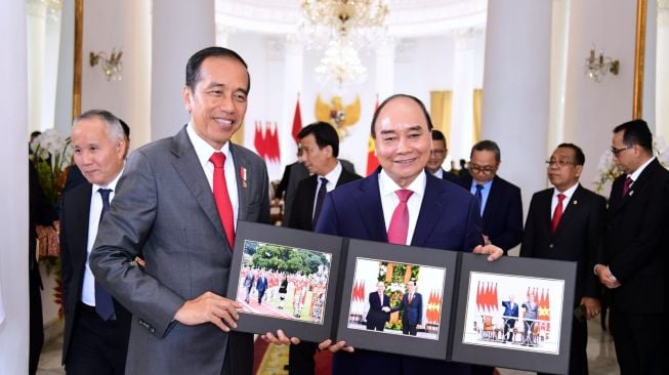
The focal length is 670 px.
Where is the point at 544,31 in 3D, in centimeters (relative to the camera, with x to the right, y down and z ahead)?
(189, -141, 605)

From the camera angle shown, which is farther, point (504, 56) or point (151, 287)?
point (504, 56)

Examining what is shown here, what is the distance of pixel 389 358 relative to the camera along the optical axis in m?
2.16

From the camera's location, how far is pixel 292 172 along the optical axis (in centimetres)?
655

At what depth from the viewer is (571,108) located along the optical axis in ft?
27.5

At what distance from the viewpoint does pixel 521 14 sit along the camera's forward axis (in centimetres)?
601

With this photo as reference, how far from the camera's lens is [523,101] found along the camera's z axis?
19.6 feet

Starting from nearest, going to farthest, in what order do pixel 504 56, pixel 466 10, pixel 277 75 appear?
pixel 504 56 < pixel 466 10 < pixel 277 75

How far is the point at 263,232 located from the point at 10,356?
3.49ft

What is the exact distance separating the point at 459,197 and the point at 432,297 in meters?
0.38

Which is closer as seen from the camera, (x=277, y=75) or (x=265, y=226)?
(x=265, y=226)

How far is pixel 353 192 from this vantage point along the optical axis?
225cm

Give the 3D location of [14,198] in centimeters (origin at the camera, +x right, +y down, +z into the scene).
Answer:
(-110, 4, 230)

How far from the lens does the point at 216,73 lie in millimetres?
1978

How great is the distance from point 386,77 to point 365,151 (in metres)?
2.15

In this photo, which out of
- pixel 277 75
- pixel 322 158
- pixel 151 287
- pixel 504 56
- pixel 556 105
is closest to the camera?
pixel 151 287

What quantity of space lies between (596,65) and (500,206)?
3.45 meters

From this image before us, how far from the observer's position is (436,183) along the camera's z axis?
7.36ft

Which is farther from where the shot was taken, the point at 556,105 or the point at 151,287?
the point at 556,105

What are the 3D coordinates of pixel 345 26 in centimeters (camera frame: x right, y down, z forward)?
(23, -328, 1364)

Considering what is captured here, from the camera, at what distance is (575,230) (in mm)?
4422

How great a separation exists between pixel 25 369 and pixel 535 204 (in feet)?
11.4

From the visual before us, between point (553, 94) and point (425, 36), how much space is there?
8.92 metres
